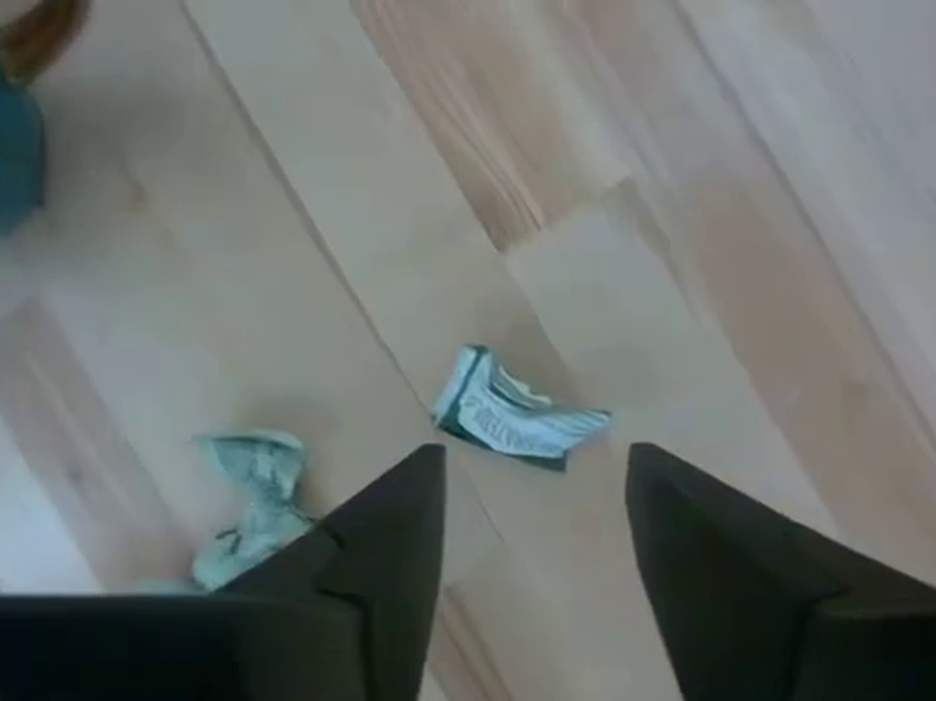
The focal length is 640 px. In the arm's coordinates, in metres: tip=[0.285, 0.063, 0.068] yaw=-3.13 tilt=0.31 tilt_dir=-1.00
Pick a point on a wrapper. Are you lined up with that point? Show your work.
Wrapper: at (515, 412)
Spot straight below the gripper: (559, 395)
Error right in the image ≈ -0.012 m
Error up in the image ≈ -0.004 m
Image right, in the arm's axes = (cos(yaw), sin(yaw)) = (cos(-3.13), sin(-3.13)) = (-1.000, -0.012)
Image up, in the arm's axes = (-sin(yaw), cos(yaw)) = (0.012, -1.000)
Move = error right × image right + error up × image up = -0.012 × (-1.000, -0.012) + (-0.004) × (0.012, -1.000) = (0.012, 0.004) m
New position = tip + move = (0.285, 0.063) + (0.012, 0.004) = (0.297, 0.067) m
Distance to move = √(0.012² + 0.004²) = 0.013 m
Lined up (within 0.02 m)? 0.013 < 0.02, so yes
